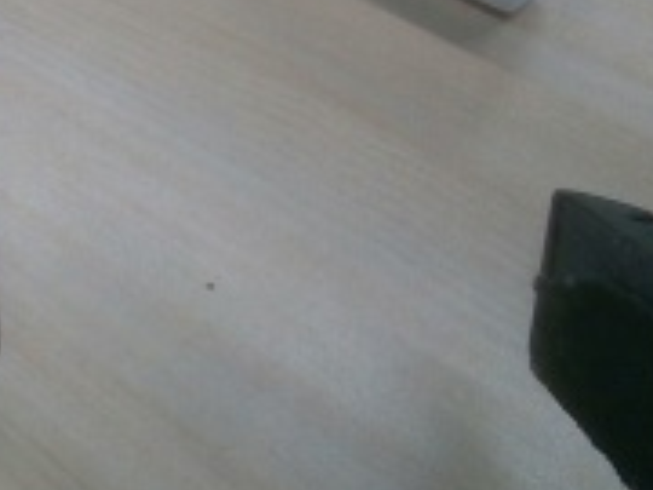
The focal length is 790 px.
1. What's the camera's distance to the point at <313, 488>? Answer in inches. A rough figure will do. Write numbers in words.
Five inches.
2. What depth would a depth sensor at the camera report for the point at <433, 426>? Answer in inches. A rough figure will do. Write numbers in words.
Five inches.
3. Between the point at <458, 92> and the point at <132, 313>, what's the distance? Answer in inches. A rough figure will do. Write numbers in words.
Three inches.
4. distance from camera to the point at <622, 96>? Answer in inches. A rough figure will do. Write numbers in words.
Six inches.
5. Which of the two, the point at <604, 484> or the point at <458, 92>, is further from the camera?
The point at <458, 92>.
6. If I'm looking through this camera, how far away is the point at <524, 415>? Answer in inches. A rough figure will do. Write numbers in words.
Five inches.
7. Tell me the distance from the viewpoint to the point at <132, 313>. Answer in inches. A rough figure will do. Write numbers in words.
Five inches.
